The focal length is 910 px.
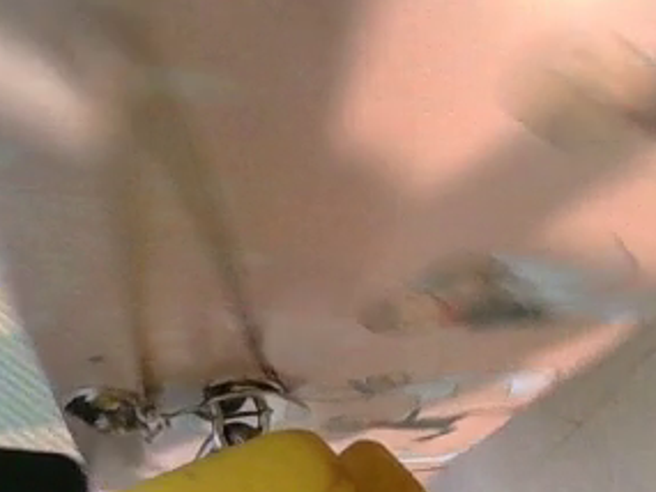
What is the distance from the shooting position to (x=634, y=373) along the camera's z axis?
0.202 meters

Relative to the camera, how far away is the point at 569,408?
22.6cm

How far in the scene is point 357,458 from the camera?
0.378 feet

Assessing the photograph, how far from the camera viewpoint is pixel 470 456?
0.277 meters

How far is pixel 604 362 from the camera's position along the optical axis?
0.212 meters

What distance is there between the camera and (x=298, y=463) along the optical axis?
0.359 ft

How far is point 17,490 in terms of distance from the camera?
18.5cm
